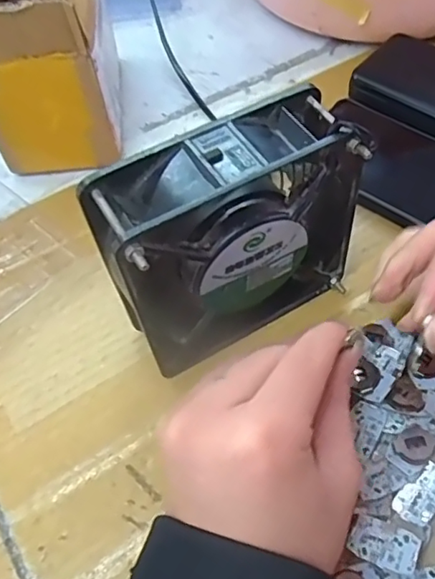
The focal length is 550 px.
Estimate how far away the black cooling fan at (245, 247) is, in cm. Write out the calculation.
Edge pixels: (106, 268), (375, 146)
Real span ≈ 14.5 cm
Apparent span = √((375 − 106)² + (268 − 146)²) = 295 px
Depth = focal length × real span ÷ apparent span = 550 × 14.5 ÷ 295 = 27.0 cm
